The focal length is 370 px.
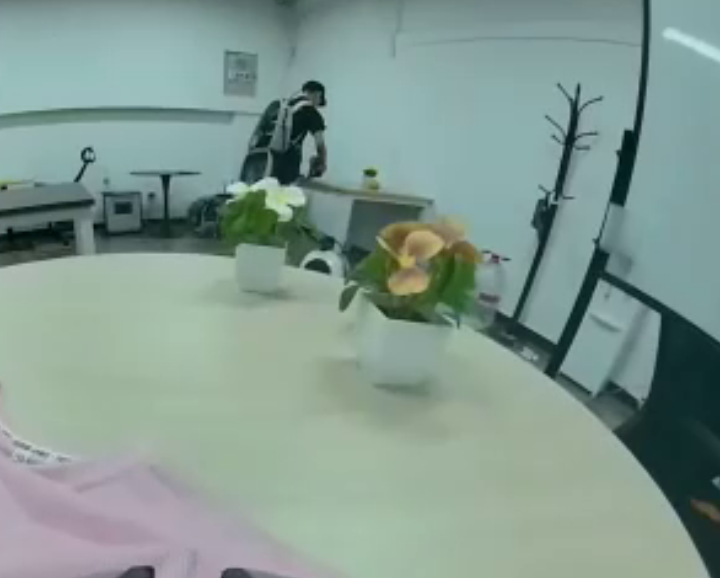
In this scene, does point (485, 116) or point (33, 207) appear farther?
point (485, 116)

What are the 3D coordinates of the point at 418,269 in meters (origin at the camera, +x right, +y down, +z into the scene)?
(0.046, -0.016, 0.319)

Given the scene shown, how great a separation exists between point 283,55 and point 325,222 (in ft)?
7.64

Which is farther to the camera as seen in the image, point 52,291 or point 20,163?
point 20,163

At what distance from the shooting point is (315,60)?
4.50 m

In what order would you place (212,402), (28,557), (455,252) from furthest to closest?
(455,252) > (212,402) > (28,557)

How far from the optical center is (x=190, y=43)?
155.24 inches

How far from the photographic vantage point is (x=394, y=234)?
1.150 ft

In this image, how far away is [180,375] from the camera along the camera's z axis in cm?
28.0

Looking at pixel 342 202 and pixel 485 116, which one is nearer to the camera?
pixel 485 116

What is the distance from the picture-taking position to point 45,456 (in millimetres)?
148

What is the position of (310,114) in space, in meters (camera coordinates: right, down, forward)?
(-0.308, -1.388, 3.022)

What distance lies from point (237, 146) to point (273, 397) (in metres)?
5.07

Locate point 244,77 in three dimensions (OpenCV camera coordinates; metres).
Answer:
(-1.219, -2.723, 4.521)

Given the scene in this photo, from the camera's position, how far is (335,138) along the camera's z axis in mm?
4367

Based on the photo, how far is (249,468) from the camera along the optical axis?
20.6 centimetres

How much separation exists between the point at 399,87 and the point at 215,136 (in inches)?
89.31

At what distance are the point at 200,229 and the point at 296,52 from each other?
2728 mm

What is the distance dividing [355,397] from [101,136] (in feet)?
15.30

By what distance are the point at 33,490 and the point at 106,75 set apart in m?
4.84

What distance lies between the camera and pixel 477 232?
3181mm

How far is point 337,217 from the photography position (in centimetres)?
447.5

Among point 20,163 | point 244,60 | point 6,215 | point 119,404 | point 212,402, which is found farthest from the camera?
point 244,60
